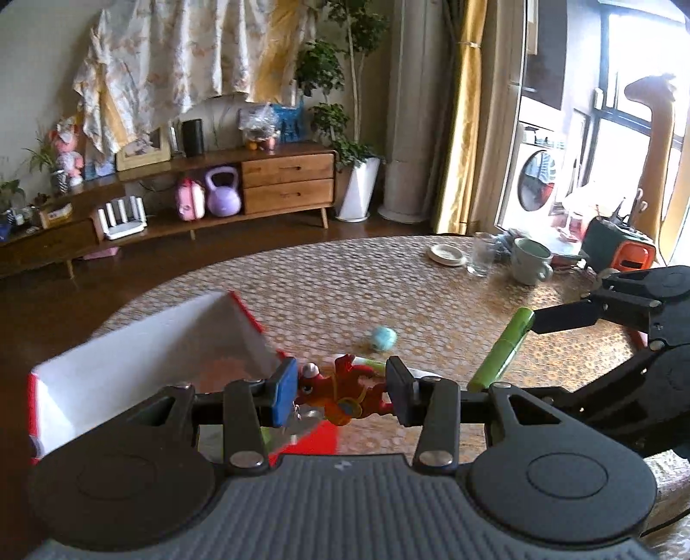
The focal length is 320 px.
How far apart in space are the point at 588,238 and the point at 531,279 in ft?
0.87

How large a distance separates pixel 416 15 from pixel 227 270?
5.770 ft

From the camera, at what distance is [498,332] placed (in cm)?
48.3

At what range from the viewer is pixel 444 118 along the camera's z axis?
161.3 centimetres

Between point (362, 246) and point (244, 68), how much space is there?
1.35m

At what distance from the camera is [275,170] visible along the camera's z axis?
1.59m

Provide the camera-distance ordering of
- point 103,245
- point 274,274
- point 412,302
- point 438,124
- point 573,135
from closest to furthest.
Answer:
point 412,302 < point 274,274 < point 103,245 < point 438,124 < point 573,135

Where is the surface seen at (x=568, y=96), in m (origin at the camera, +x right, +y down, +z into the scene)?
(1.786, -1.505, 1.736)

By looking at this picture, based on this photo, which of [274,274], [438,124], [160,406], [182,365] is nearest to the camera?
[160,406]

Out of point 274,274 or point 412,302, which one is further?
point 274,274

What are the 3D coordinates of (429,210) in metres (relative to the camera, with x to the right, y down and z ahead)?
(0.549, -0.480, 1.938)

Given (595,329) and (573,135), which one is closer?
(595,329)

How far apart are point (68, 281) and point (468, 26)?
264.6 centimetres

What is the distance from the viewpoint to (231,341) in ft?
1.30

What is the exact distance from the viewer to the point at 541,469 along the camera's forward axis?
0.05 metres

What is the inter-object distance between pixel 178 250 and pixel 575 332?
5.961ft

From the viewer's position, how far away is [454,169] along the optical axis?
1.68 meters

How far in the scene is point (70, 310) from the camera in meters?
1.19

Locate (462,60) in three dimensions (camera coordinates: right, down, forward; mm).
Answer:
(652, -1221, 1338)

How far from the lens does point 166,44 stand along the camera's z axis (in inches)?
45.02

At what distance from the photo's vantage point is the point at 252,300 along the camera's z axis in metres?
0.53

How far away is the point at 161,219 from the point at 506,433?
194.0 cm

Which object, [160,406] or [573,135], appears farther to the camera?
[573,135]
